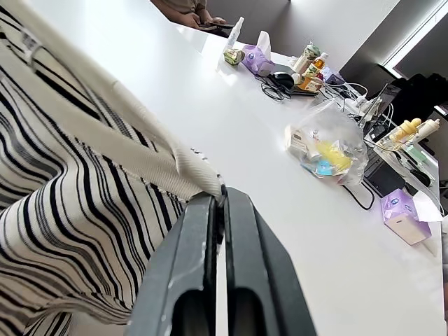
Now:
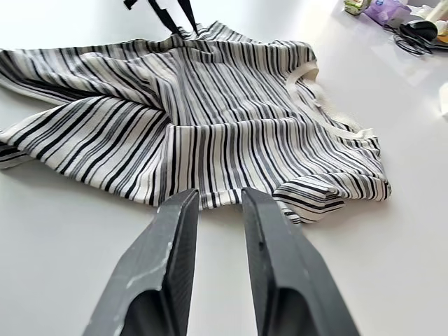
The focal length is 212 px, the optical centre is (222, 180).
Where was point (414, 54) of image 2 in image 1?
[276, 100]
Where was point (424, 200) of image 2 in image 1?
hidden
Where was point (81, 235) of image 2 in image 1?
out of view
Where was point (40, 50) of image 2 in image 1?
out of view
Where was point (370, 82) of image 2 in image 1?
[234, 125]
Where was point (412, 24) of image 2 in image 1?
[276, 75]
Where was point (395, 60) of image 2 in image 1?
[259, 105]
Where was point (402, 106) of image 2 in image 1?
[256, 144]
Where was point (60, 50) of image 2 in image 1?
out of view
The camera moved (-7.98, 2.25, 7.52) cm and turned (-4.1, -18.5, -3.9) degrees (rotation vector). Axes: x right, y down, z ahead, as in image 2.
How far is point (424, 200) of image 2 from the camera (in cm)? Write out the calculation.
Match in image 1: hidden, so can't triangulate
Estimated depth ≈ 26.2 cm
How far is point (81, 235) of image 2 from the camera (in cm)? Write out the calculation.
Match in image 1: out of view, so can't triangulate
Estimated depth ≈ 15.9 cm
